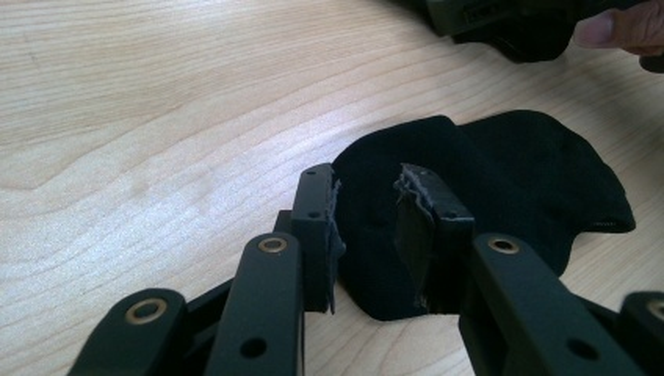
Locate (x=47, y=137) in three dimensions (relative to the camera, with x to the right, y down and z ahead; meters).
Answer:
(-0.104, -0.019, 0.123)

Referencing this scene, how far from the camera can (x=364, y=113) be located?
165mm

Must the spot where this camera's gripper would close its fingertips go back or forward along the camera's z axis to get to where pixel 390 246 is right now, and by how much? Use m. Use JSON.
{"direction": "forward", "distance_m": 0.021}

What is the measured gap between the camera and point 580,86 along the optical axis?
220mm

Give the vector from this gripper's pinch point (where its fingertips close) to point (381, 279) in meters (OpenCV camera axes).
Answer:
(0.009, 0.033, 0.018)

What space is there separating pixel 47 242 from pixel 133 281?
0.031 meters

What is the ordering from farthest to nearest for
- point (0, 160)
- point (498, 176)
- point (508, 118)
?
1. point (508, 118)
2. point (498, 176)
3. point (0, 160)

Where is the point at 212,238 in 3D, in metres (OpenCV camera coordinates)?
(-0.045, 0.019, 0.128)

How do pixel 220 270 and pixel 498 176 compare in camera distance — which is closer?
pixel 220 270

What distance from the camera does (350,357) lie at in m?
0.129

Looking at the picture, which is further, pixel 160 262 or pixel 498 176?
pixel 498 176

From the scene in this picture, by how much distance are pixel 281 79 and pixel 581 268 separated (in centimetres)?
17.9

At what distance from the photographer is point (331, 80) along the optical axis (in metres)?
0.166

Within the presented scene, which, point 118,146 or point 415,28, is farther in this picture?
point 415,28

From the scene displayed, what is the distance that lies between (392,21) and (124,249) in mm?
173

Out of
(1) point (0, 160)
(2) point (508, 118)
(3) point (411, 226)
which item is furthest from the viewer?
(2) point (508, 118)

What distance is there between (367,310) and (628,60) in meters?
0.271

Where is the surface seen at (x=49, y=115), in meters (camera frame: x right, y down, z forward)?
(-0.105, -0.027, 0.125)

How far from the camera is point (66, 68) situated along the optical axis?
13.2cm

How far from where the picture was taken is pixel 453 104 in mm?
184

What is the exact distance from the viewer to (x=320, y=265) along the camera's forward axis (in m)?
0.074

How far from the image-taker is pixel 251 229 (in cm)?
13.3

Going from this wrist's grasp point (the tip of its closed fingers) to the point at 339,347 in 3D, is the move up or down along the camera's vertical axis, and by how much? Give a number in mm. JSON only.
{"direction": "down", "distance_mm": 58}

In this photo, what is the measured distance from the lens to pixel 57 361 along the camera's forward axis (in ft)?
0.342

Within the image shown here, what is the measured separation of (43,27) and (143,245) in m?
0.098

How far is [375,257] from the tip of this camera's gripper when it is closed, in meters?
0.031

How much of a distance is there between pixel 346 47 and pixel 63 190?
138mm
